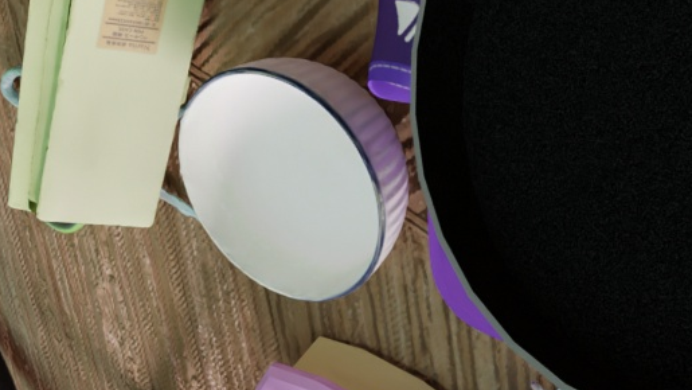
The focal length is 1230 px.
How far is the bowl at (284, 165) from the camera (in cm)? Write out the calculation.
Opposite edges: (161, 193), (408, 193)
Actual span ≈ 11.7 cm
Apparent span = 408 - 161 = 247 px
Distance from the camera = focal length · actual span / apparent span = 1230 · 11.7 / 247 = 58.3 cm
